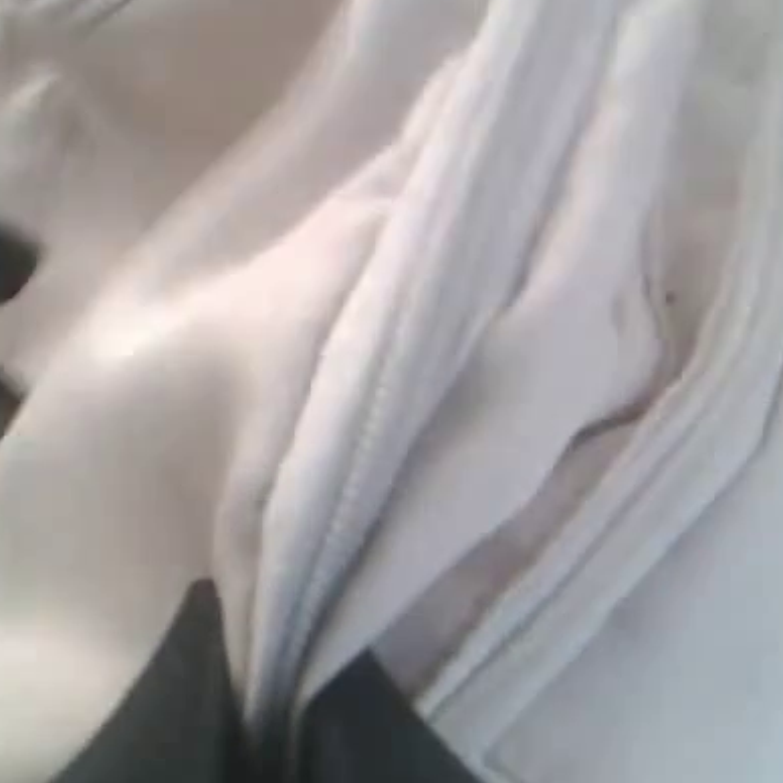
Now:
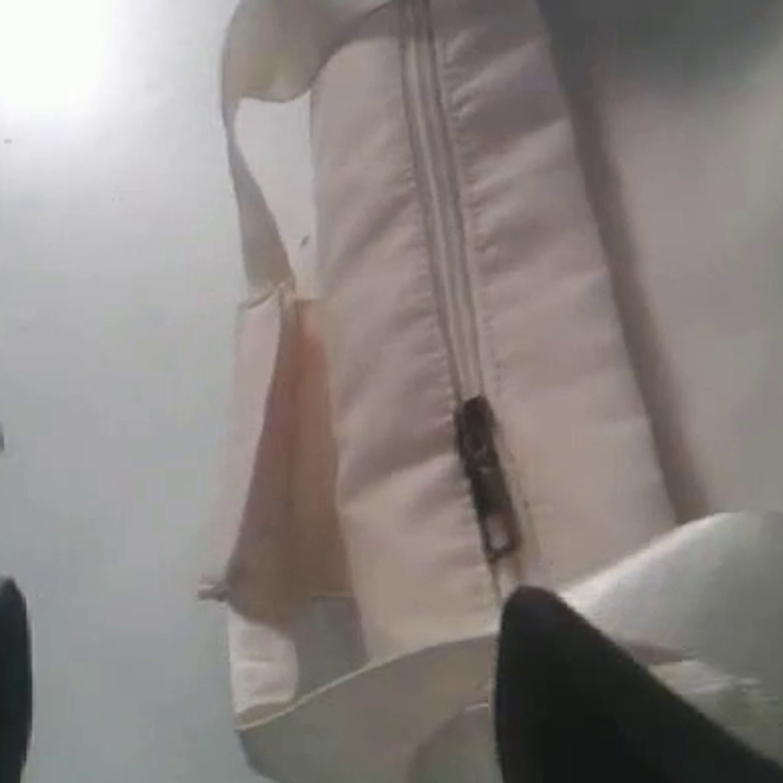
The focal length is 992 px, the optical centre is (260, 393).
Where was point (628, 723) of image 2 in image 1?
on the gripper
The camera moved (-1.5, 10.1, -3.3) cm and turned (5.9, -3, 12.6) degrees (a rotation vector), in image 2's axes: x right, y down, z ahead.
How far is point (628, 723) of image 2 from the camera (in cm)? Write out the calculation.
In image 1: it moves with the camera, so can't triangulate
Depth ≈ 8.7 cm
